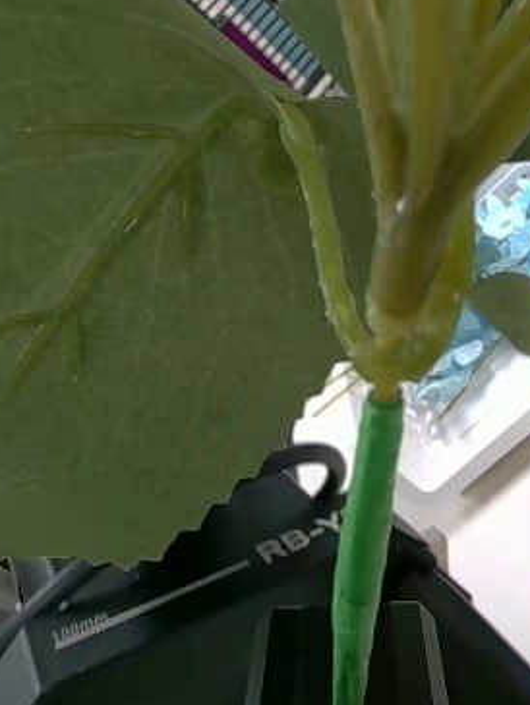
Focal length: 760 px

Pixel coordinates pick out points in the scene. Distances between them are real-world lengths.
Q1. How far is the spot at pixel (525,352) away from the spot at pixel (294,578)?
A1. Just about 586 millimetres.

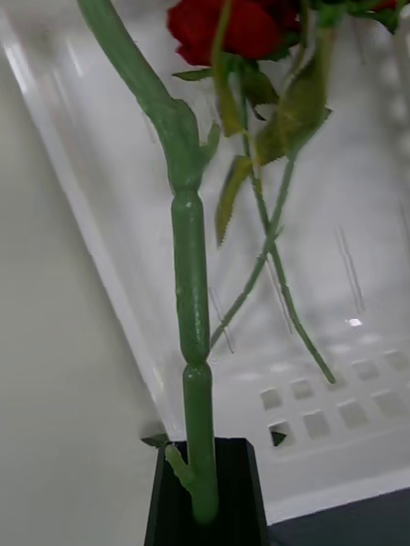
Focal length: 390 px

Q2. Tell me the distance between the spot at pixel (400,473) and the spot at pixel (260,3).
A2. It comes to 271 millimetres.

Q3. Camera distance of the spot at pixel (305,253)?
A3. Roughly 303 millimetres.

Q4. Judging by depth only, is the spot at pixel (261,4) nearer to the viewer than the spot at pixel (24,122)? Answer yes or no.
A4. Yes

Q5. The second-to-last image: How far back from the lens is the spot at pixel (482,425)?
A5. Close to 735 millimetres.

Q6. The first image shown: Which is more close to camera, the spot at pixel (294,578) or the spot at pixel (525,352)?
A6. Pretty sure it's the spot at pixel (294,578).

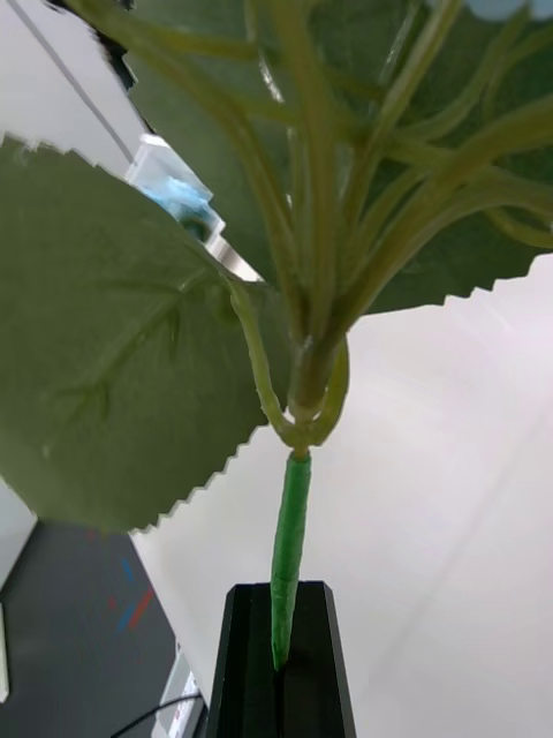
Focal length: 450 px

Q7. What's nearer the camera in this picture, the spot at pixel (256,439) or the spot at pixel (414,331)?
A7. It's the spot at pixel (414,331).

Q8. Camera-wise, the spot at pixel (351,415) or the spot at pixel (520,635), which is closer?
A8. Going with the spot at pixel (520,635).

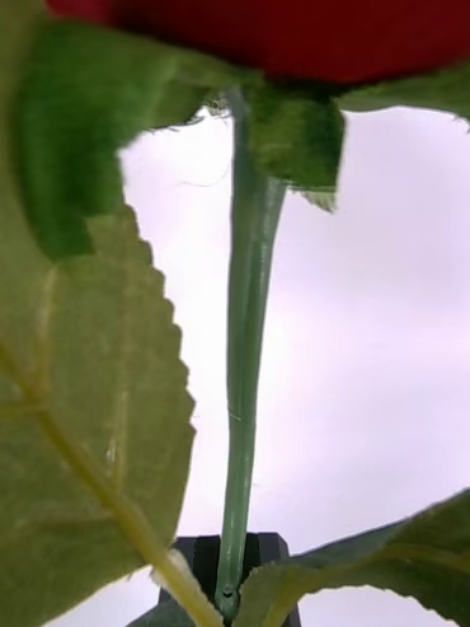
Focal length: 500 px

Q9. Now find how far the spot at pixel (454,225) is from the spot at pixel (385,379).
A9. About 66 millimetres, straight-line.

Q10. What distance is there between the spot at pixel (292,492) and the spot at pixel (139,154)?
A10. Approximately 148 millimetres.

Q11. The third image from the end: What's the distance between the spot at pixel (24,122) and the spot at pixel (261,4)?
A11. That's roughly 190 millimetres.

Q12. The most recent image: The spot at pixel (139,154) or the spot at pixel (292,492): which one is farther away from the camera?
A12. The spot at pixel (292,492).

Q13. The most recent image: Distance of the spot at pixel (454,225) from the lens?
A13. I'd say 193 millimetres.

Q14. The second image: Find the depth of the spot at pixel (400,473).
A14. I'd say 226 millimetres.

